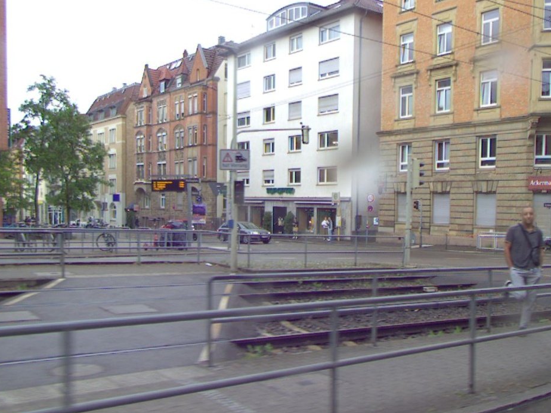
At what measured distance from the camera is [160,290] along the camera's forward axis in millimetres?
10749

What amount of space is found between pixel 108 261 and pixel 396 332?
800 centimetres

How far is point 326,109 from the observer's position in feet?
158

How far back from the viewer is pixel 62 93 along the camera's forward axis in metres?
49.3

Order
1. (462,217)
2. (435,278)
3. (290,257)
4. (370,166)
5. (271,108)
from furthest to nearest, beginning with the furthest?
(271,108), (370,166), (462,217), (290,257), (435,278)

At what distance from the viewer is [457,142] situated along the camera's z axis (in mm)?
38371

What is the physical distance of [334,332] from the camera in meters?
8.44

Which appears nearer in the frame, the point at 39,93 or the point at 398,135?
the point at 398,135

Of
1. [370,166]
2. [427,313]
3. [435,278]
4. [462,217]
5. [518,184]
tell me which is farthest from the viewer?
[370,166]

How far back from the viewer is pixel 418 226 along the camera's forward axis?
40.8m

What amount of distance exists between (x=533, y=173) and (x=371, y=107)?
15.7 metres

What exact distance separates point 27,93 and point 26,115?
3.17 meters

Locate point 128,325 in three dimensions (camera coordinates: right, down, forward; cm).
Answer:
(-196, 153, 768)

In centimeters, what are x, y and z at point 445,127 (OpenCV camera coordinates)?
(1104, -495, 3916)

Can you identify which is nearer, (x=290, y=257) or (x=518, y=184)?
(x=290, y=257)

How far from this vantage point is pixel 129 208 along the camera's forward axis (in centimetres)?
7837

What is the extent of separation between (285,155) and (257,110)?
19.4 feet

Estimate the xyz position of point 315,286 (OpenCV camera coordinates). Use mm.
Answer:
(837, 1644, 12412)

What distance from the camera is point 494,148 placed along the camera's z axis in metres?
36.5

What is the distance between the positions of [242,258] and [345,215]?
1220 inches

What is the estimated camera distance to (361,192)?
47.0 meters

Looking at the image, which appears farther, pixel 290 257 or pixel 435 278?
pixel 290 257

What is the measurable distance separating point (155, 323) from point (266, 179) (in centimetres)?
4675
